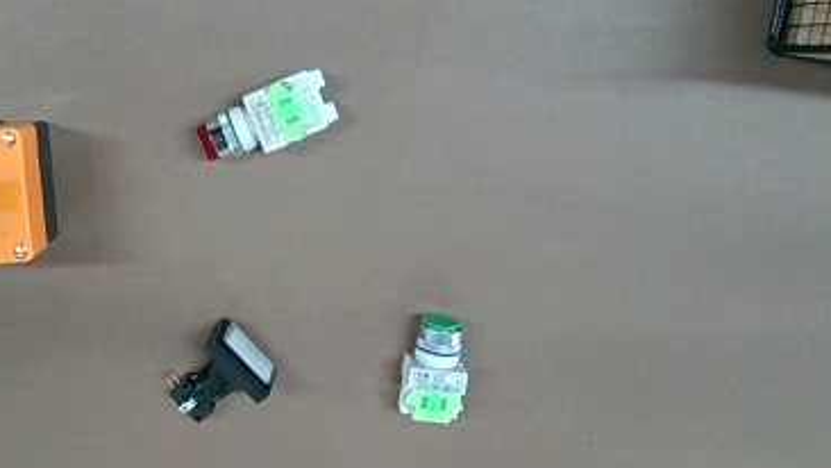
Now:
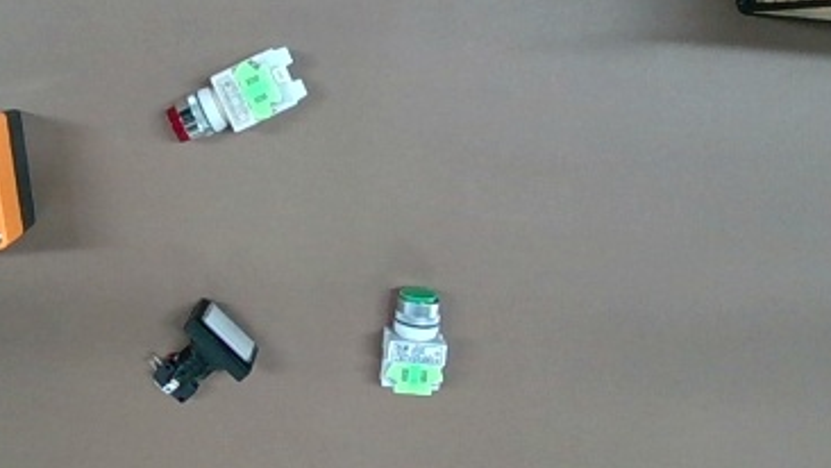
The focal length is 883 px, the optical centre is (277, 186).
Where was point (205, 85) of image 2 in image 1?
[237, 104]
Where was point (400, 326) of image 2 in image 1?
[421, 353]
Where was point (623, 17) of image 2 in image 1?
[654, 52]
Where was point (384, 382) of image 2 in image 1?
[403, 409]
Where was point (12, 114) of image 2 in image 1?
[40, 126]
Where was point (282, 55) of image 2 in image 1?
[315, 78]
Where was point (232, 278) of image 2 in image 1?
[254, 298]
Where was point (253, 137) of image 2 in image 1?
[282, 158]
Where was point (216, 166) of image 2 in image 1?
[244, 186]
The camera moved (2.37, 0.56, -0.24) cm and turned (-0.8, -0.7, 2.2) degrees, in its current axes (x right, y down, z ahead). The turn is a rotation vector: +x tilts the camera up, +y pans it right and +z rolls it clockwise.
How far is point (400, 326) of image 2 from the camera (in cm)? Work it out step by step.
Match in image 1: (421, 353)
Lens distortion: small
Without the rotation = (421, 353) rotated by (0.8, 0.7, -2.2) degrees = (438, 335)
Parallax in x = 438 − 400 = 38 px
Pixels from centre = 438 − 277 = 161 px
Depth = (focal length × move right − pixels from centre × move ahead) / parallax = (883 × 2.37 − 161 × (-0.24)) / 38 = (2092.71 − (-38.64)) / 38 = 2131.35 / 38 = 56.1 cm
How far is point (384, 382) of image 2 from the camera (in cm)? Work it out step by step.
Match in image 1: (403, 409)
Lens distortion: small
Without the rotation = (403, 409) rotated by (0.8, 0.7, -2.2) degrees = (422, 391)
Parallax in x = 422 − 384 = 38 px
Pixels from centre = 422 − 277 = 145 px
Depth = (focal length × move right − pixels from centre × move ahead) / parallax = (883 × 2.37 − 145 × (-0.24)) / 38 = (2092.71 − (-34.8)) / 38 = 2127.51 / 38 = 56.0 cm
